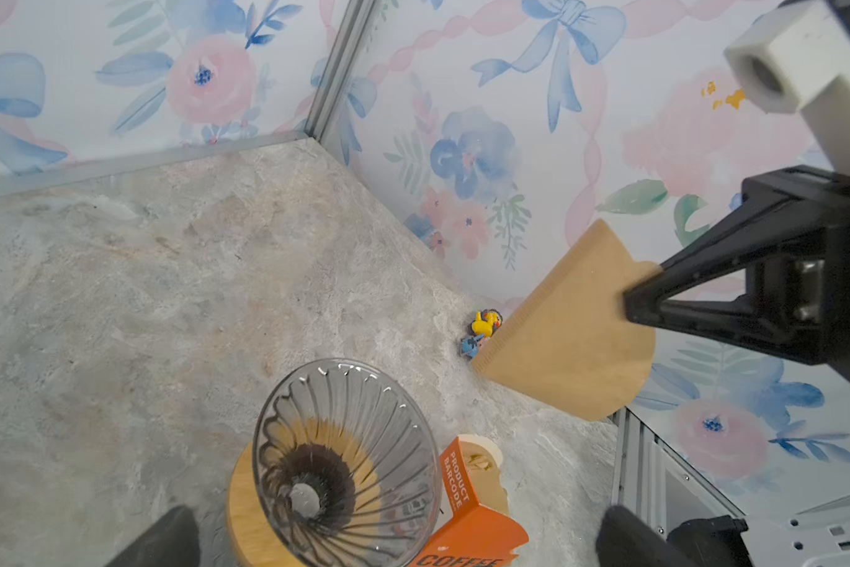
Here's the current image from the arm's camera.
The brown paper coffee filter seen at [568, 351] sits 16.2 cm from the gripper's fingertips.
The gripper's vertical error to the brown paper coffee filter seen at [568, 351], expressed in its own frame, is 4.4 cm down.
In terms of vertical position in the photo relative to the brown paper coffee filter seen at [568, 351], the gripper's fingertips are further down.
